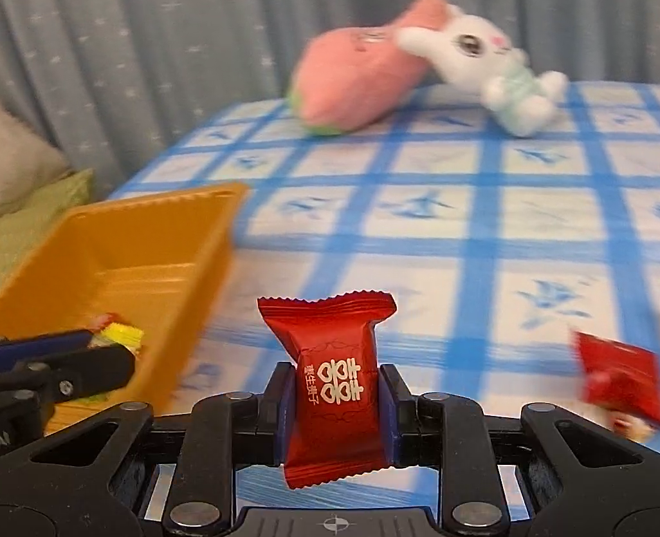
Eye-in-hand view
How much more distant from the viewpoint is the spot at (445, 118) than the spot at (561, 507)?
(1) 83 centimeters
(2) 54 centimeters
2
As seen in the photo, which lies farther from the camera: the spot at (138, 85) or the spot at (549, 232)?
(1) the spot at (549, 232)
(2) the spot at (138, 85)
2
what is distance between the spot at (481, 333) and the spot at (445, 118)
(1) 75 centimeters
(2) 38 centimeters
2
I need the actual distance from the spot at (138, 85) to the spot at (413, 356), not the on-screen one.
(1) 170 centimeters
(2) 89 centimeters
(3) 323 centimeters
2
